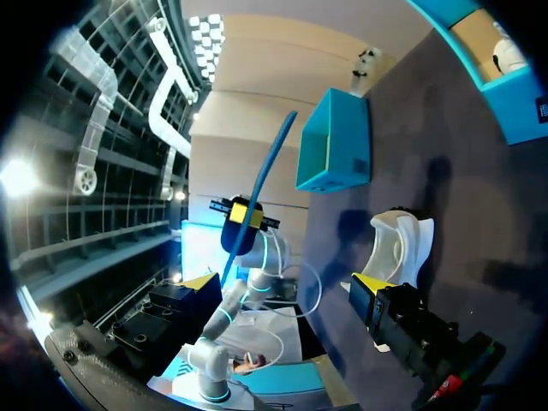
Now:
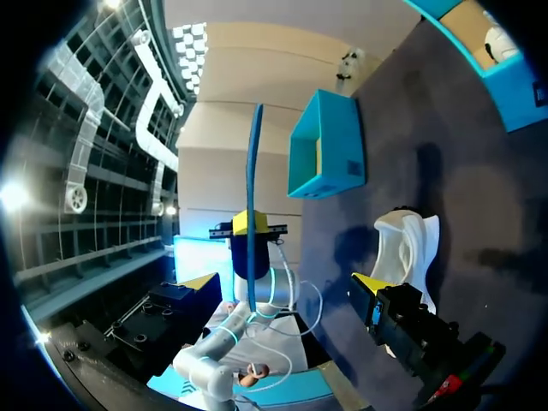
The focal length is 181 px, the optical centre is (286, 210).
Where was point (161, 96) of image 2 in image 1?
[175, 82]
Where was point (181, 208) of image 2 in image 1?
[190, 194]
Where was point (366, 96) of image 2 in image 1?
[377, 97]
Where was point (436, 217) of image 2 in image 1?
[431, 220]
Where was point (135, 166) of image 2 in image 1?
[147, 150]
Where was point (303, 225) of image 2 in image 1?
[309, 218]
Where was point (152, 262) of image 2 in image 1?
[158, 246]
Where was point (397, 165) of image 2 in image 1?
[400, 167]
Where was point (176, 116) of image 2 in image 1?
[190, 102]
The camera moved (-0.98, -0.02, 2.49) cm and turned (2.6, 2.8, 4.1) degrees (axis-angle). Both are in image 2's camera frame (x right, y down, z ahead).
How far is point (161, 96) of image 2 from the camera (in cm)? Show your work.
In image 1: (175, 82)
Lens distortion: too large to triangulate
Depth by eye ≈ 376.2 cm
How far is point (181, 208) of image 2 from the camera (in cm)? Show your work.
In image 1: (190, 194)
Lens distortion: too large to triangulate
Depth by eye ≈ 181.9 cm
